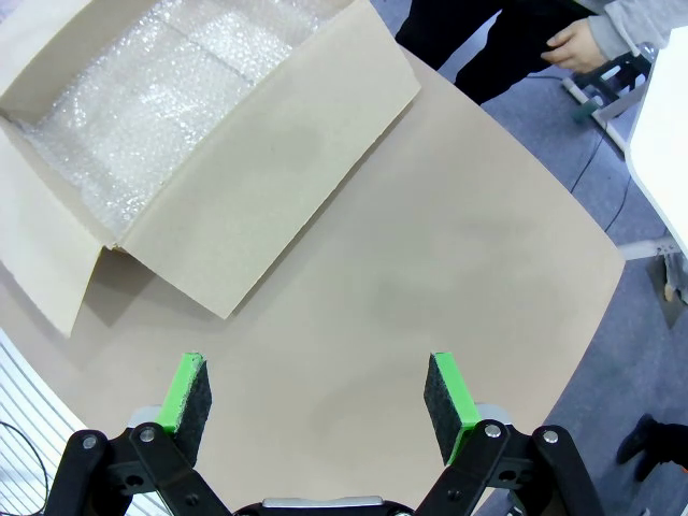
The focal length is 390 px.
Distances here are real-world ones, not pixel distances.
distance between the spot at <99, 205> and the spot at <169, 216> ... 14.8 centimeters
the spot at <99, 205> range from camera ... 36.4 centimeters
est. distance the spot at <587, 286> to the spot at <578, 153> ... 138.1 centimeters
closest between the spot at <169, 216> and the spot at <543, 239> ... the spot at <169, 216>
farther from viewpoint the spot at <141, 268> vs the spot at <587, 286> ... the spot at <587, 286>
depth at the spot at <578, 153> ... 148.8 centimeters
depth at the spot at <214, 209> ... 30.8 centimeters
